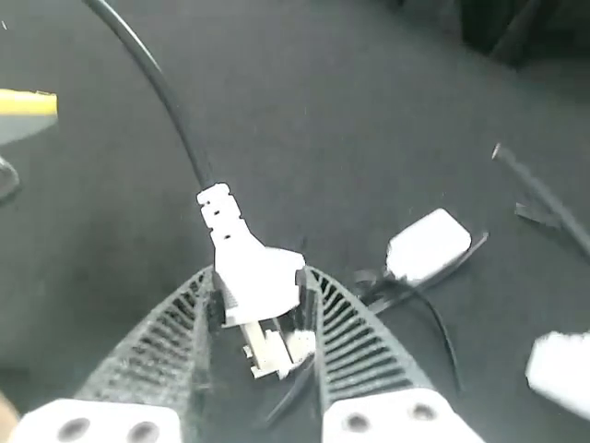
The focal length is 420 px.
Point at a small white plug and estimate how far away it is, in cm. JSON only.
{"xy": [429, 245], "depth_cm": 27.4}
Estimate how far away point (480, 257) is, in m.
0.292
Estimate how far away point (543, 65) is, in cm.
40.9
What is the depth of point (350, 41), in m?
0.418
